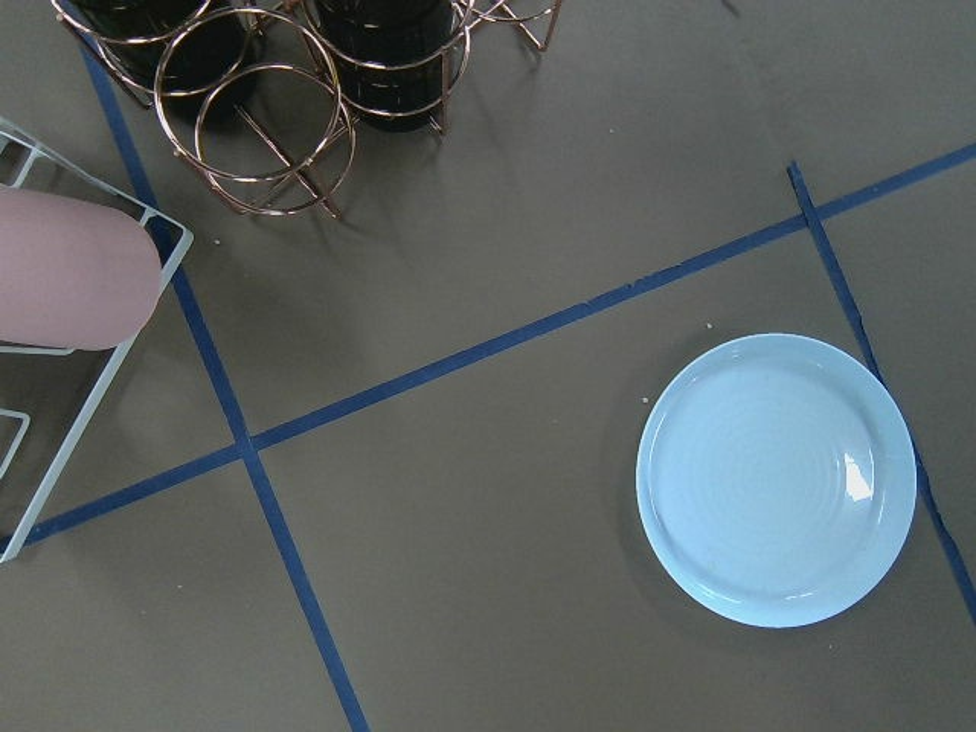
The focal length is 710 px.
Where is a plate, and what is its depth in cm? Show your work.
Location: (778, 456)
Edge pixels: (776, 334), (776, 626)
Size in pixels = 626 - 334 = 292 px
Physical size: about 18.7 cm
Depth = focal length * physical size / size in pixels = 710 * 18.7 / 292 = 45.5 cm
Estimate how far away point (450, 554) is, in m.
0.45
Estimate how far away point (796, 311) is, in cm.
47.5
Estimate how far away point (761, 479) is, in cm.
46.5
